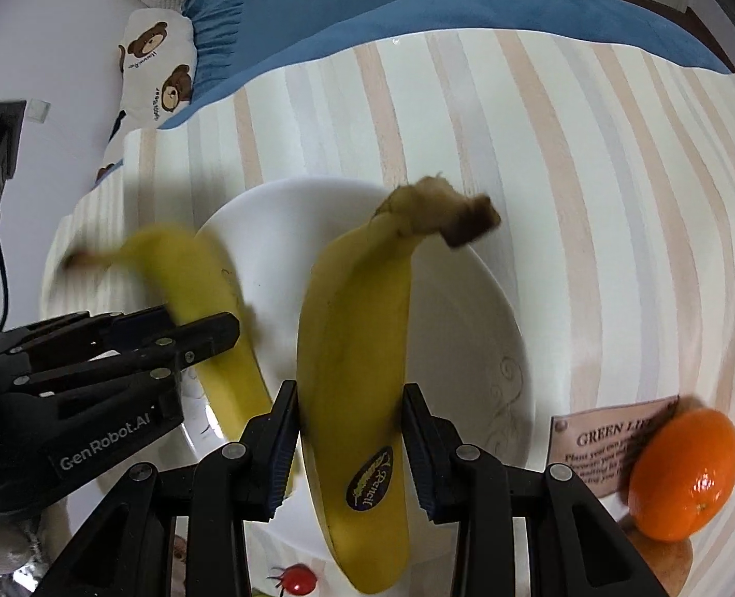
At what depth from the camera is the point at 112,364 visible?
0.269ft

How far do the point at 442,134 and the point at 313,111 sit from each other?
61mm

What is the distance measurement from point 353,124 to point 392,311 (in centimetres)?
8.8

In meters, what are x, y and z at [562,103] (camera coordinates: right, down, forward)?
(0.080, -0.079, 0.093)

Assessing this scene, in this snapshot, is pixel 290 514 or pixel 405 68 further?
pixel 290 514

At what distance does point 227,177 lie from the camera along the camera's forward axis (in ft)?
0.48

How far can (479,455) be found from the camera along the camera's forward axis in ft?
0.23

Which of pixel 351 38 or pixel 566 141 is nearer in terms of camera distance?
pixel 566 141

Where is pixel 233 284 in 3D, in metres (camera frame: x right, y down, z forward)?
(-0.067, -0.007, 0.149)

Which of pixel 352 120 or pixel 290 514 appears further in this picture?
pixel 290 514

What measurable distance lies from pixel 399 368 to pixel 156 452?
21.7 cm

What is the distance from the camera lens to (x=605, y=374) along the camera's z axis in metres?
0.09

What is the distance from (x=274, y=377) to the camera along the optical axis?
147mm

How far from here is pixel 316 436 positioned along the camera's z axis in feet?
0.31

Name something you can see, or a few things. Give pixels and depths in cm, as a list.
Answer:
- white bowl (481, 320): 10.8 cm

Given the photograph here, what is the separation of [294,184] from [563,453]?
149 millimetres

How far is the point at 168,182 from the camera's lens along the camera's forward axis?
0.16 metres

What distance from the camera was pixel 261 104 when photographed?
134mm
